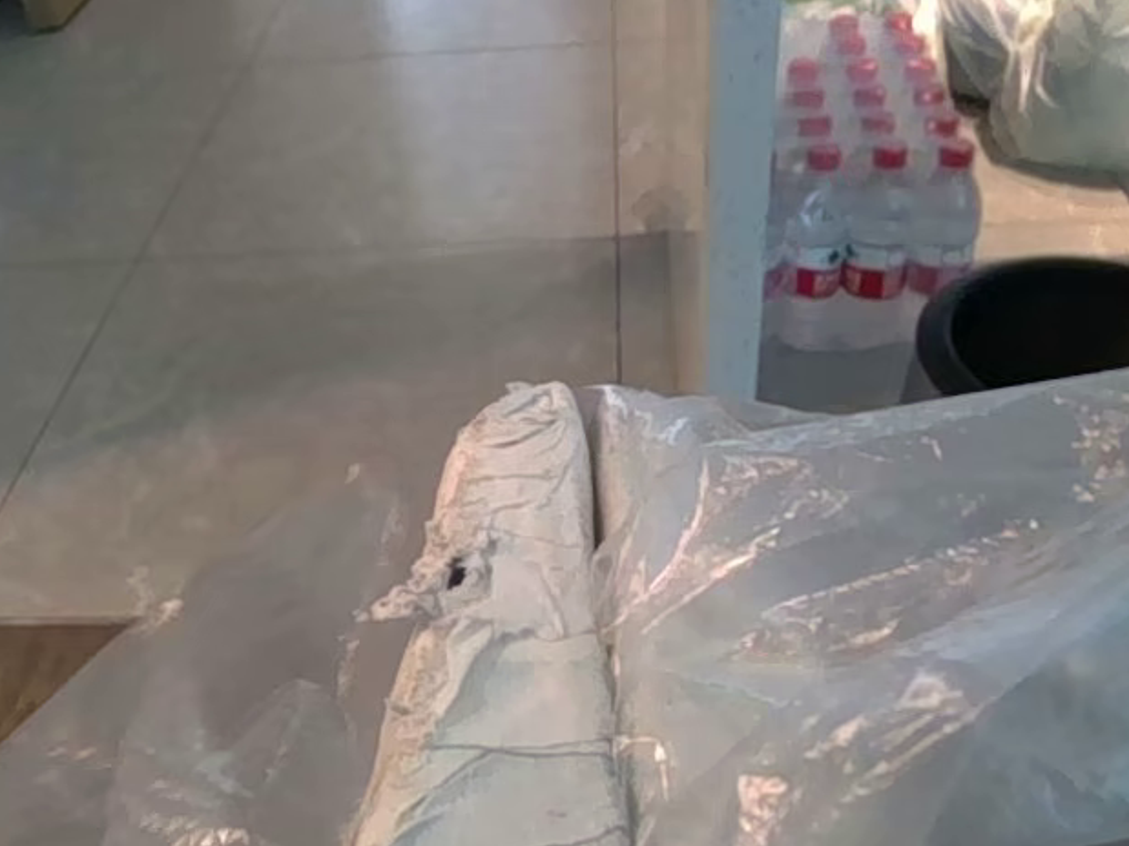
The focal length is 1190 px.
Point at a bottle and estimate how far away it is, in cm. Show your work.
Position in the image: (819, 230)
Endpoints: (809, 351), (821, 143)
Size in the image = √((821 - 809)² + (351 - 143)²) = 208 px
Real size ≈ 20.9 cm
Depth = focal length × real size / size in the image = 1190 × 20.9 / 208 = 119.6 cm
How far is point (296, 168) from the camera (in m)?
1.651
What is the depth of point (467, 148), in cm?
165.0
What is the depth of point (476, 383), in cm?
123.7
